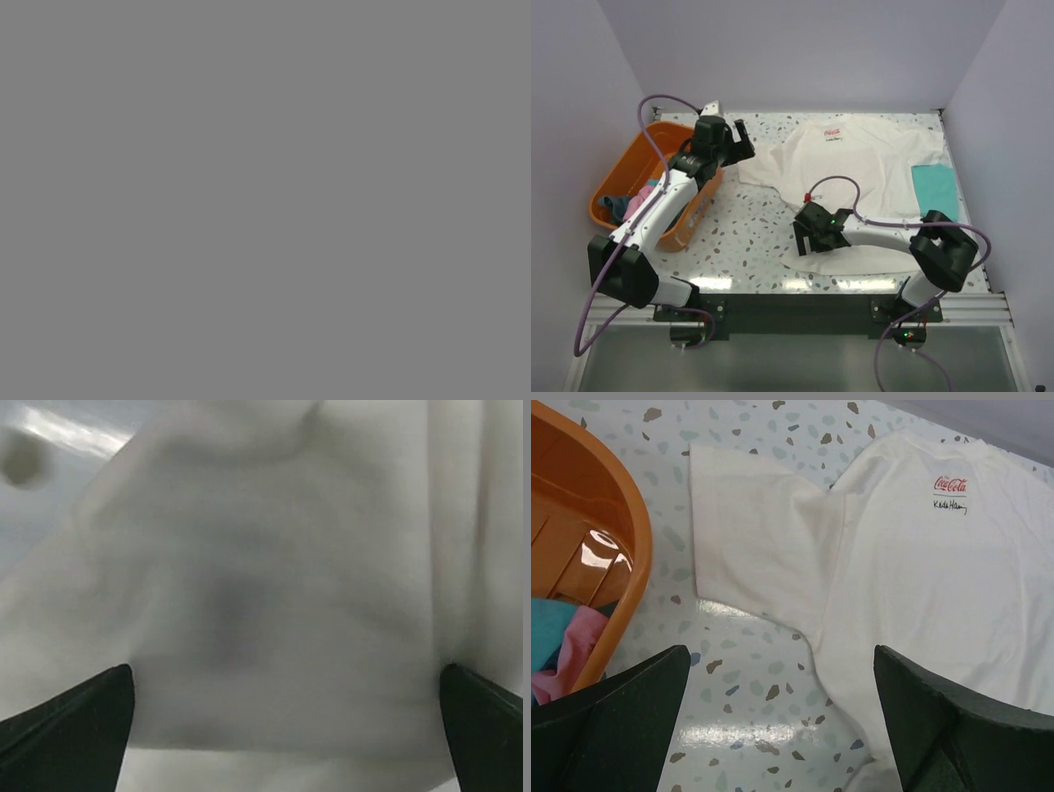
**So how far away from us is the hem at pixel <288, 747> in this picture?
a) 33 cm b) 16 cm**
b)

